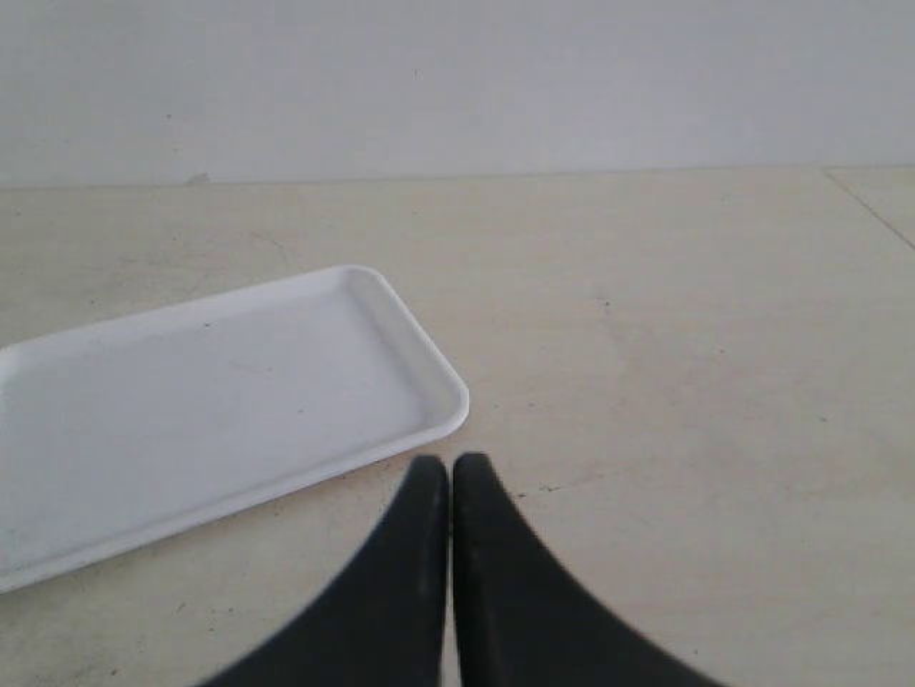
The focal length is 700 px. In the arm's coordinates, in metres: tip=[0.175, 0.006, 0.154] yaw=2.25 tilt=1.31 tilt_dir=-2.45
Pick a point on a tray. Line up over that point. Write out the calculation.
Tray: pixel (431, 415)
Where the gripper would land: below the picture
Offset right in the picture ≈ -0.016 m
Offset up in the picture ≈ 0.210 m
Picture right, in the arm's axes = (cos(yaw), sin(yaw)) = (cos(2.25), sin(2.25)) = (-0.628, 0.778)
Picture up, in the arm's axes = (-sin(yaw), cos(yaw)) = (-0.778, -0.628)
Move = offset right × picture right + offset up × picture up = -0.016 × (-0.628, 0.778) + 0.210 × (-0.778, -0.628) = (-0.153, -0.144) m
New position = tip + move = (0.175, 0.006) + (-0.153, -0.144) = (0.022, -0.138) m
Length of the move = √((-0.153)² + (-0.144)²) = 0.210 m
Lined up to begin with (within 0.02 m)? 0.210 ≥ 0.02, so no
